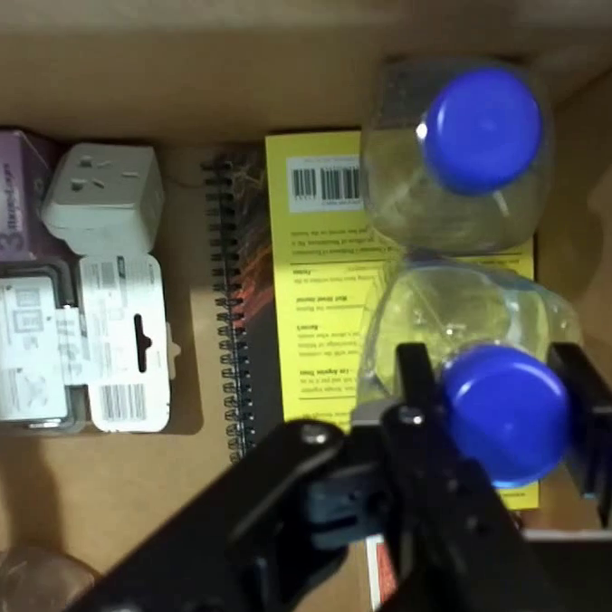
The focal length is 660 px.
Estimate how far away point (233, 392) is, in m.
0.392
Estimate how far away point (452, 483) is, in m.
0.099
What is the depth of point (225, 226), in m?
0.378
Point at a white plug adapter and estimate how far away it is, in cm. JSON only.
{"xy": [105, 196], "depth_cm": 32.9}
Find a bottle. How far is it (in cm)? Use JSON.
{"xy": [455, 132], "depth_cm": 16.5}
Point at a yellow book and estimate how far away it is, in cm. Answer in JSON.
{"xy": [330, 256], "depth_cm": 34.9}
